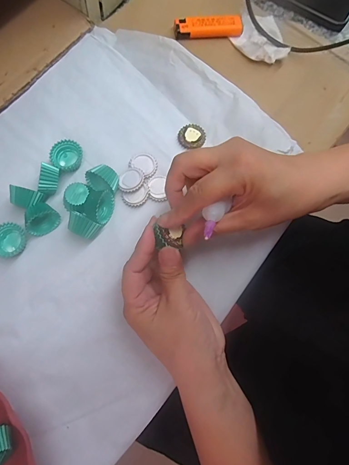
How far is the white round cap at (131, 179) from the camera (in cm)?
31.6
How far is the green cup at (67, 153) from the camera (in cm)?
32.3
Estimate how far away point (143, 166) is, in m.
0.322
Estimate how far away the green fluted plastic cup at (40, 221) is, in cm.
30.2
